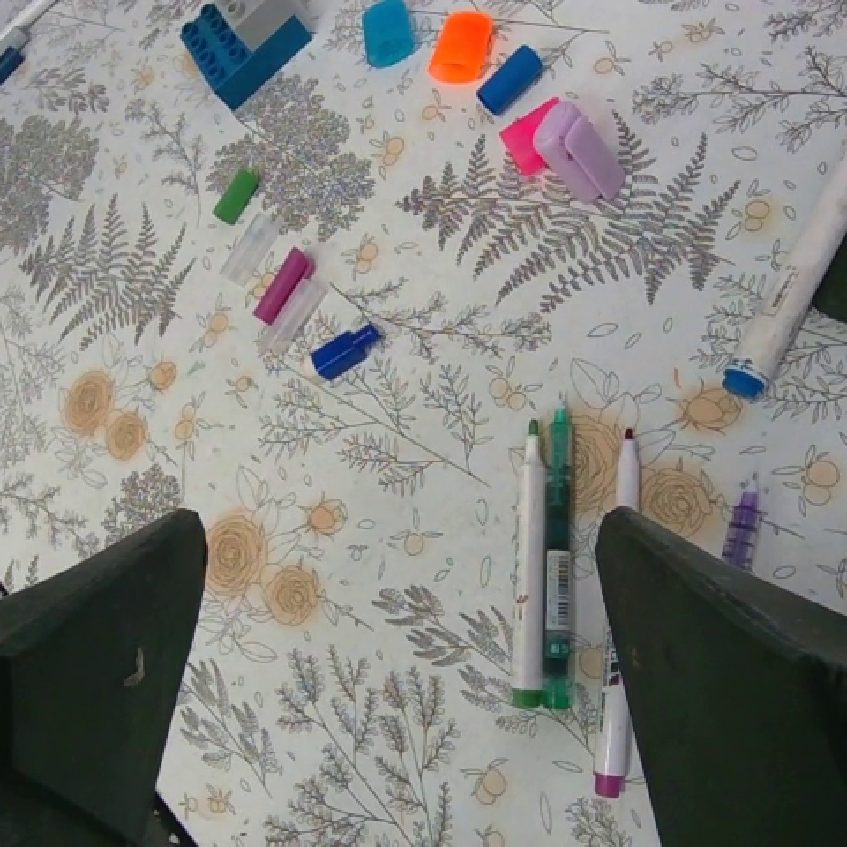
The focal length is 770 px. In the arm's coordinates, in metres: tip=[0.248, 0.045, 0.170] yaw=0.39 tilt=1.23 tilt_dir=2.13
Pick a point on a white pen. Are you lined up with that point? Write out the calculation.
White pen: at (535, 472)
Spot straight below the gripper: (592, 599)
Error right in the image ≈ -0.017 m
Error up in the image ≈ 0.050 m
Image right, in the arm's axes = (cos(yaw), sin(yaw)) = (cos(0.39), sin(0.39)) = (0.925, 0.380)
Image up, in the arm's axes = (-sin(yaw), cos(yaw)) = (-0.380, 0.925)
Move = error right * image right + error up * image up = -0.017 * (0.925, 0.380) + 0.050 * (-0.380, 0.925) = (-0.035, 0.040) m
Goal = tip + move = (0.248, 0.045) + (-0.035, 0.040) = (0.213, 0.085) m
Distance to move = sqrt((-0.035)^2 + 0.040^2) = 0.053 m
Lined up (within 0.02 m)? 0.053 >= 0.02, so no
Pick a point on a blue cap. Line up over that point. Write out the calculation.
Blue cap: at (514, 78)
Spot straight below the gripper: (592, 599)
Error right in the image ≈ -0.014 m
Error up in the image ≈ 0.242 m
Image right, in the arm's axes = (cos(yaw), sin(yaw)) = (cos(0.39), sin(0.39)) = (0.925, 0.380)
Image up, in the arm's axes = (-sin(yaw), cos(yaw)) = (-0.380, 0.925)
Move = error right * image right + error up * image up = -0.014 * (0.925, 0.380) + 0.242 * (-0.380, 0.925) = (-0.105, 0.219) m
Goal = tip + move = (0.248, 0.045) + (-0.105, 0.219) = (0.143, 0.264) m
Distance to move = sqrt((-0.105)^2 + 0.219^2) = 0.243 m
Lined up already (within 0.02 m)? 0.243 >= 0.02, so no
